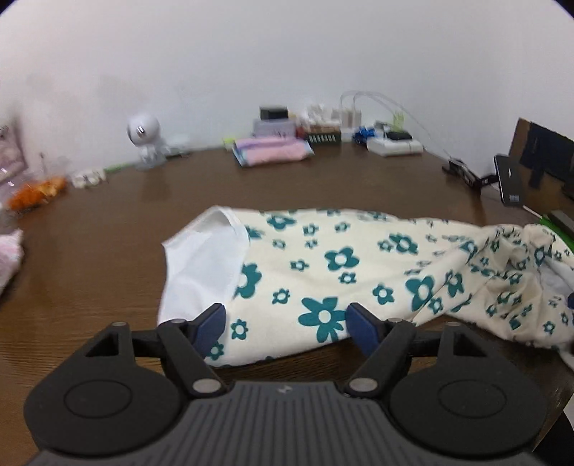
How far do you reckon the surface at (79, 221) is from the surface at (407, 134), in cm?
My estimate is 74.8cm.
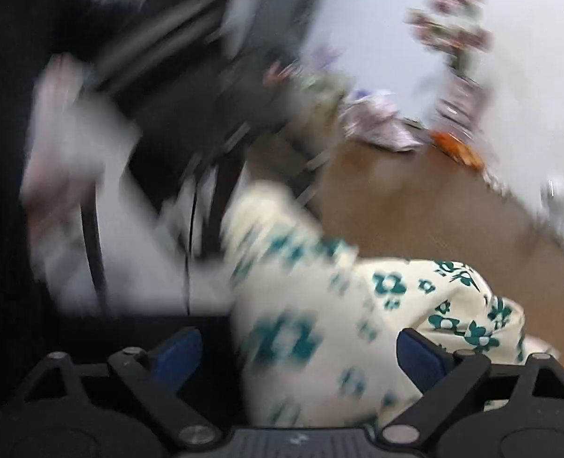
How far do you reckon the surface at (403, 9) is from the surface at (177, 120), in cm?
My estimate is 184.1cm.
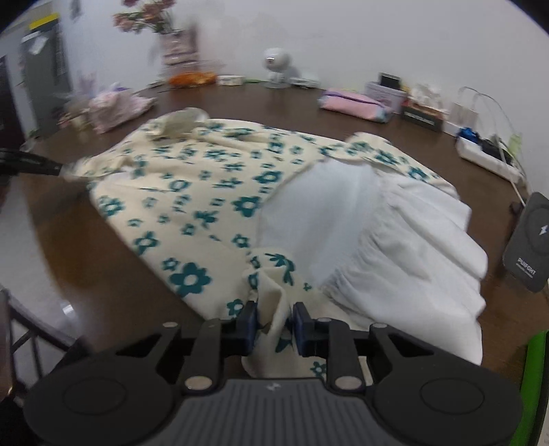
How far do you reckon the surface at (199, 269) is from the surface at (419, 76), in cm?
My estimate is 69.5cm.
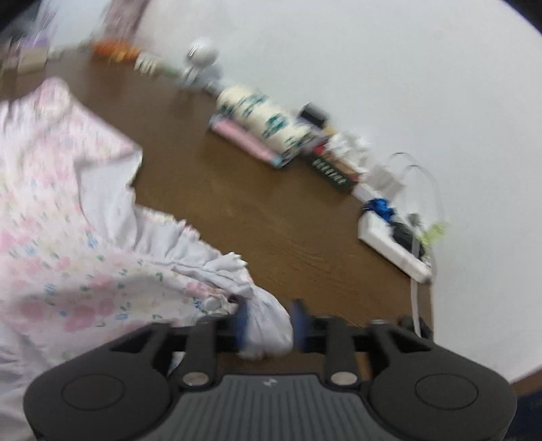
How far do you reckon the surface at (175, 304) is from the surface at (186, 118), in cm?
My estimate is 36.6cm.
